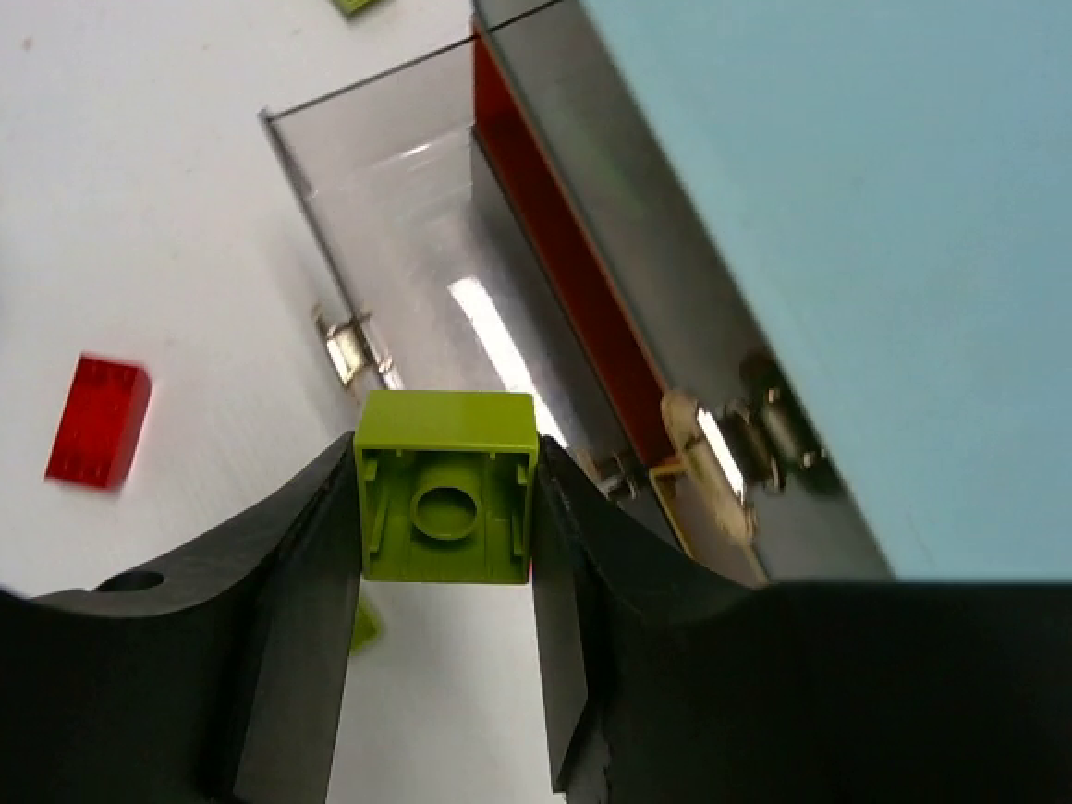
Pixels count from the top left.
Is it false that the red lego at [100, 426] is closer to the camera than the yellow-green lego at [446, 457]?
[a] no
[b] yes

[b]

Pushing it toward the image centre, which direction does the red lego at [100, 426] go: left or right?
[a] right
[b] left

[a]

If the wrist camera rolled 180 degrees about its lens axis, on which side of the red lego at [100, 426] would the yellow-green lego at [446, 457] appear, right or left?
[a] left
[b] right

[a]

